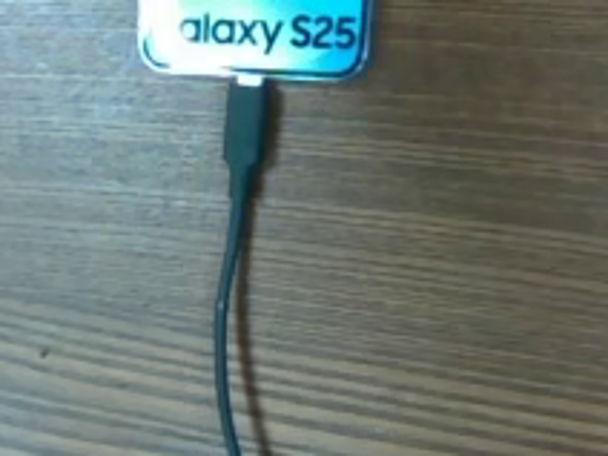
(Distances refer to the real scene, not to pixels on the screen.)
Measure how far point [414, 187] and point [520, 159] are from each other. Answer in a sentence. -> Measured in 3D, the distance from point [414, 187] to point [520, 159] is 3.1 cm.
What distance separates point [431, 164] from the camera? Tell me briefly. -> The camera depth at point [431, 164] is 27.2 cm.
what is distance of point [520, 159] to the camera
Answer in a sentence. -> In this image, the depth of point [520, 159] is roughly 26.5 cm.
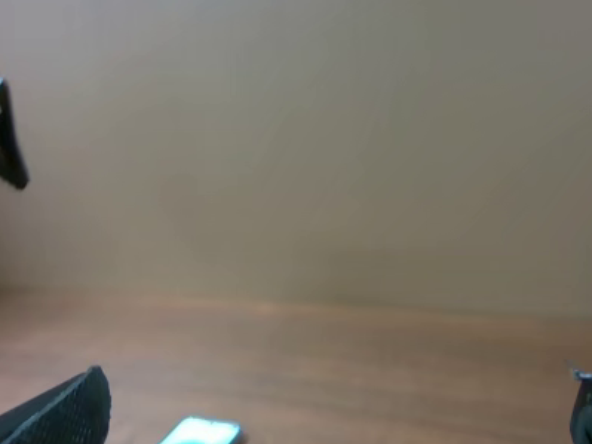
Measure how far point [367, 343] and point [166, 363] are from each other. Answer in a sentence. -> Measured in 3D, the distance from point [367, 343] to point [166, 363] is 25.4 cm.
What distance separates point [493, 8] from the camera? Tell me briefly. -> The camera depth at point [493, 8] is 52.5 cm.
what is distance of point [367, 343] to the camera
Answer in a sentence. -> In this image, the depth of point [367, 343] is roughly 60.3 cm.
